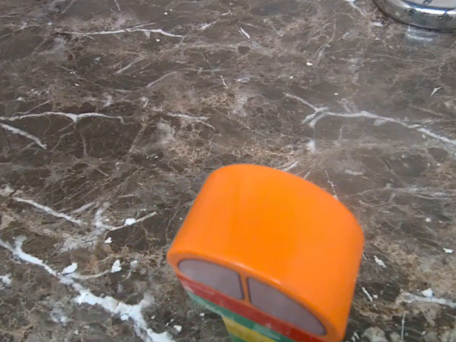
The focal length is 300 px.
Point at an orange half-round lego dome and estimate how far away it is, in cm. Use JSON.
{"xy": [264, 225], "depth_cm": 8.6}
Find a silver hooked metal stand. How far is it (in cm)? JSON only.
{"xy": [444, 0], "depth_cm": 37.1}
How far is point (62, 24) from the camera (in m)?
0.456
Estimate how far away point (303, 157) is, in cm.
28.9
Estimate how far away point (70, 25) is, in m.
0.454
